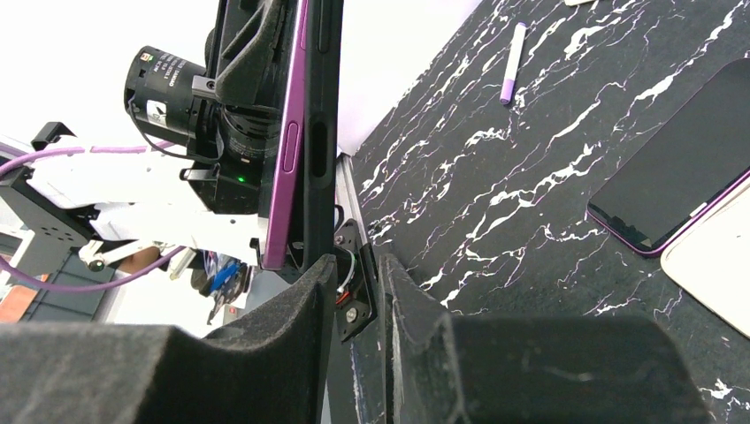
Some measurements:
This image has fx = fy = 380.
Question: For the phone at column 688, row 167, what's the left/right correction for the gripper?
Answer: 0.227 metres right.

Question: What advance is still needed to bring the fingertips level with the phone at column 688, row 167?
Answer: 0.110 metres.

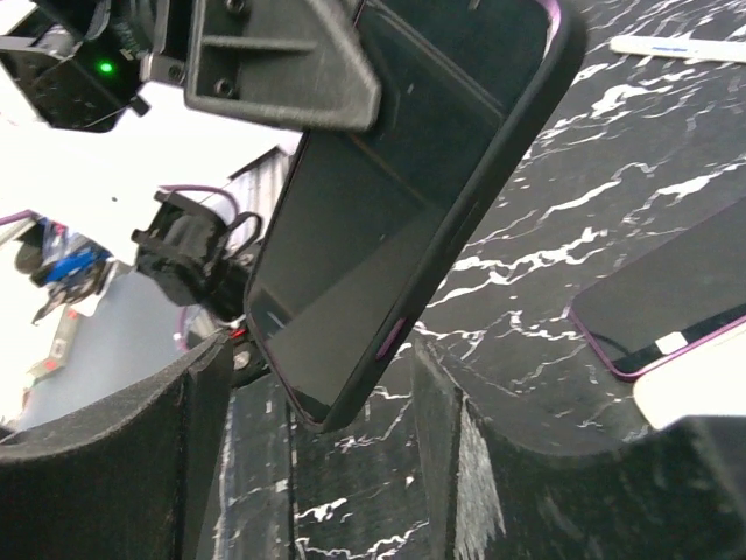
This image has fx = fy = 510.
Question: For the phone case at column 560, row 69, what's the left/right correction for the gripper?
Answer: 0.055 metres right.

Question: What advance is still needed to bring the fingertips level with the phone case at column 560, row 69?
Answer: 0.024 metres.

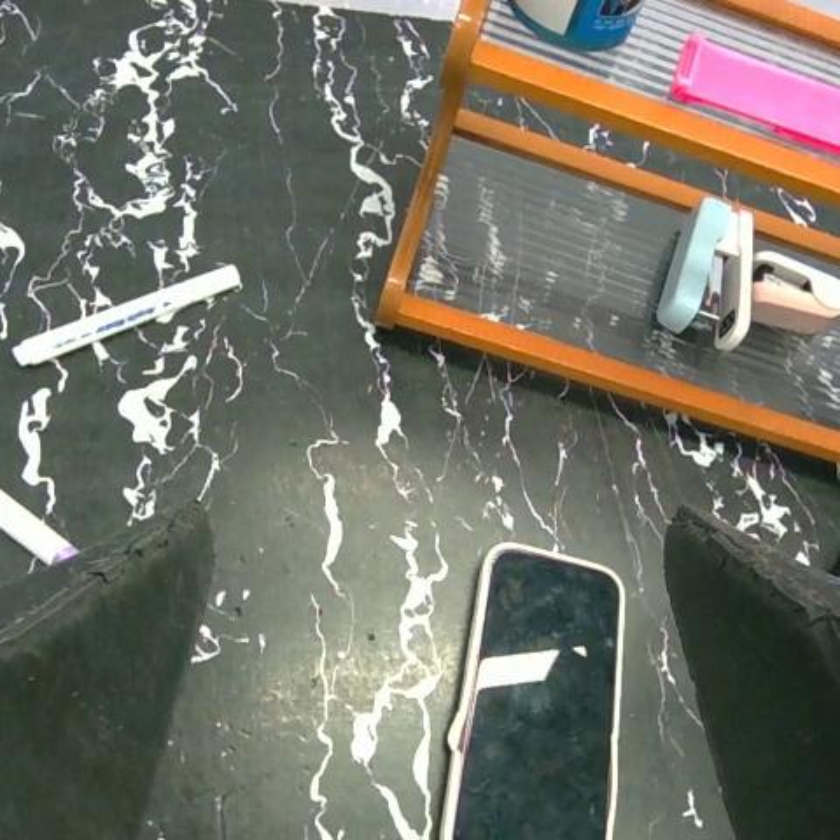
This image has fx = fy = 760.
Question: For the phone at column 531, row 735, what's the left/right correction for the gripper?
Answer: 0.040 metres right.

Question: What advance is still needed to bring the fingertips level with the phone at column 531, row 735?
Answer: 0.031 metres.

